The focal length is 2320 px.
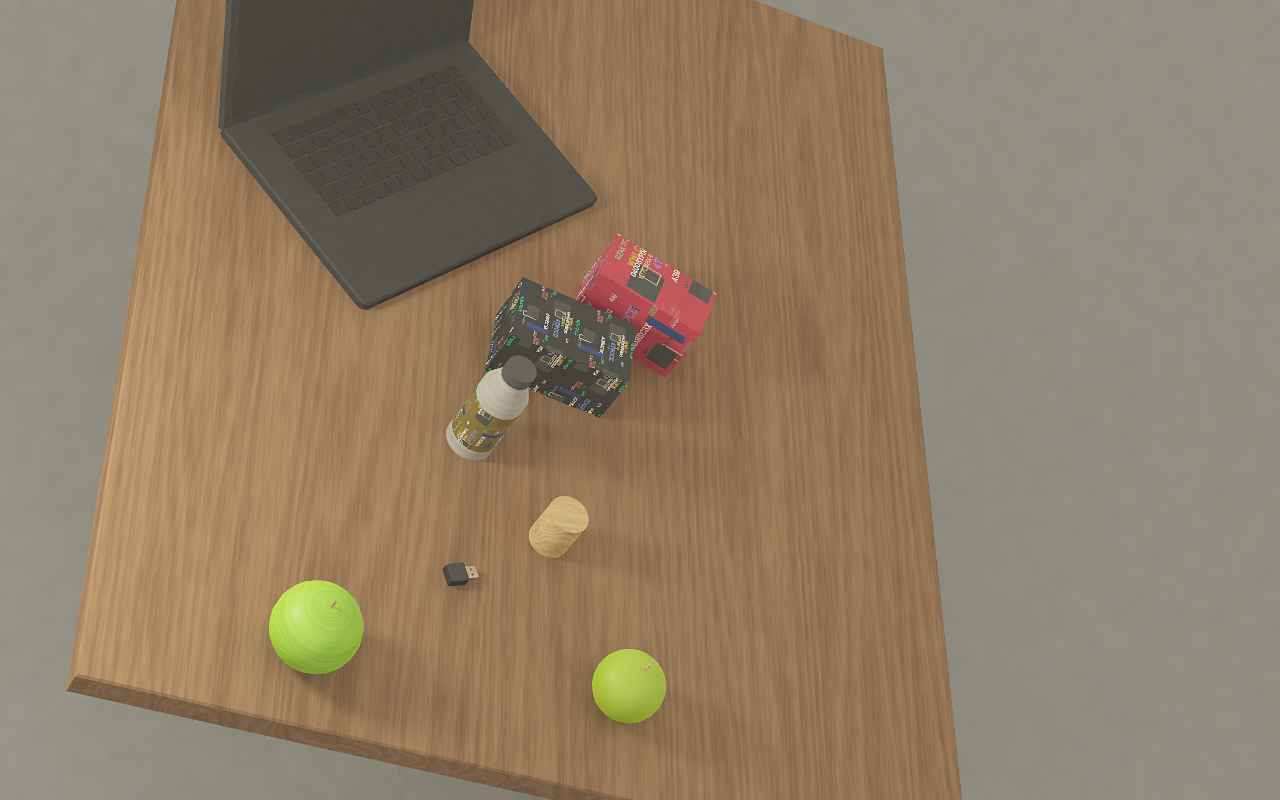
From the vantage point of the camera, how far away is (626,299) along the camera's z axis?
2.329 meters

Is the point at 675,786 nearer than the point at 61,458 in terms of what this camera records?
Yes

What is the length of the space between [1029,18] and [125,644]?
272.1cm

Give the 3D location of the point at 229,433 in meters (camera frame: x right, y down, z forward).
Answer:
(-0.371, 0.030, 2.096)

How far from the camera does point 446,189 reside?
237.9cm

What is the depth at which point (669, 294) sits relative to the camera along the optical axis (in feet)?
7.687

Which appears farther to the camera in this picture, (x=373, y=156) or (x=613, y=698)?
(x=373, y=156)

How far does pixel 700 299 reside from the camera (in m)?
2.360

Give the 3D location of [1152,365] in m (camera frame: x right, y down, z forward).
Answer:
(0.844, -0.057, 3.822)

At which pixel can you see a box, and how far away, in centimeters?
(564, 346), 225.7 centimeters

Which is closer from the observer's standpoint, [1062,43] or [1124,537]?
[1124,537]

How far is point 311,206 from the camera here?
7.480ft

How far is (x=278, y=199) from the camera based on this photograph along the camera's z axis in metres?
2.267

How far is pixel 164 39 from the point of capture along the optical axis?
3206 mm

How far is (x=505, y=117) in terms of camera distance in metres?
2.480

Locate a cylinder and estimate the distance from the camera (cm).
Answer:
[558,527], 215.1 cm

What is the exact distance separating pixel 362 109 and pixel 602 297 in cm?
31.9

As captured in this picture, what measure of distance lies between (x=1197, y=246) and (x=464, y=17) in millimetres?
1965

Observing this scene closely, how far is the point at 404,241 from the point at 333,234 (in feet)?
0.250
